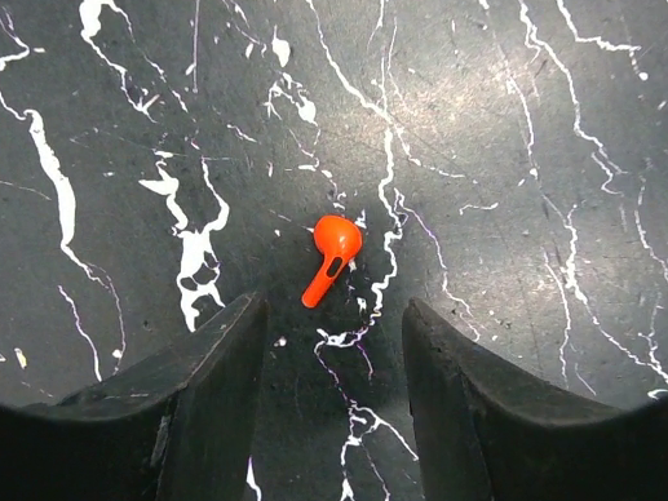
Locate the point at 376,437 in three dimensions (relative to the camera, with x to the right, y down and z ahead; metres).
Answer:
(0.016, 0.068, 0.185)

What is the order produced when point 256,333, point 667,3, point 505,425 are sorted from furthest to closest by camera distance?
point 667,3 → point 256,333 → point 505,425

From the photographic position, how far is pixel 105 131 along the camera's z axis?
0.581ft

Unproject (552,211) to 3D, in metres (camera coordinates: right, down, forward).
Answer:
(0.075, -0.014, 0.173)

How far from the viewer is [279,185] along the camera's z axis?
176mm

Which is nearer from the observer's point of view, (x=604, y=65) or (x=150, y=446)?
(x=150, y=446)

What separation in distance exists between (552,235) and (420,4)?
9.0cm

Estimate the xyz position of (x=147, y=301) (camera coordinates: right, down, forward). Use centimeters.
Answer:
(-6.7, 1.8, 18.3)

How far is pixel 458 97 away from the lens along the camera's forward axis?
0.170m

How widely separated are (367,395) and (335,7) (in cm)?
13.6

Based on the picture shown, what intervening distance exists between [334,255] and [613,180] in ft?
0.324

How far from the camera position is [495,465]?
6.2 centimetres

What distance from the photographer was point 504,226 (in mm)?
174

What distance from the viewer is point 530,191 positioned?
17.2cm

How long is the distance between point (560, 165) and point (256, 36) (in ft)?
0.368

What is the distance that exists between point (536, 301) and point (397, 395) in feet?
0.195

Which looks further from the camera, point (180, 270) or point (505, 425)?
point (180, 270)

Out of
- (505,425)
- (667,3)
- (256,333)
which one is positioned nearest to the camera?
(505,425)

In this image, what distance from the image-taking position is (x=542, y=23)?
16.6 centimetres

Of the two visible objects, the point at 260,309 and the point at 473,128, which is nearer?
the point at 260,309

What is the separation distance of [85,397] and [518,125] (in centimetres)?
15.1

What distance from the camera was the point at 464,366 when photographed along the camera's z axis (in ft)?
0.301

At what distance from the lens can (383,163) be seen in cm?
17.4
